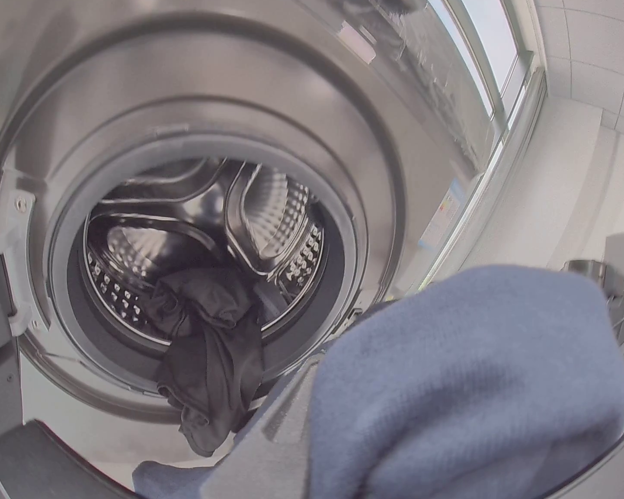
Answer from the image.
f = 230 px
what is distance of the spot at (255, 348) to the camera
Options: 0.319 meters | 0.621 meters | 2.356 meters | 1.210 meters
0.319 meters
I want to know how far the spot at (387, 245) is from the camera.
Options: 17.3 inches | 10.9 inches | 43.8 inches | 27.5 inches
10.9 inches
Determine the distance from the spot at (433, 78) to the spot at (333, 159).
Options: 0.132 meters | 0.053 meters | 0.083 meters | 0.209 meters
0.132 meters
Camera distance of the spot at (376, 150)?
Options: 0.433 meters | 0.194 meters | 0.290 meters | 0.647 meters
0.194 meters
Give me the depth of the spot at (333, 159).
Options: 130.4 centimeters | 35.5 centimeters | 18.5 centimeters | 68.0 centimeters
18.5 centimeters
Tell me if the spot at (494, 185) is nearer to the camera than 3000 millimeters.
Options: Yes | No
Yes
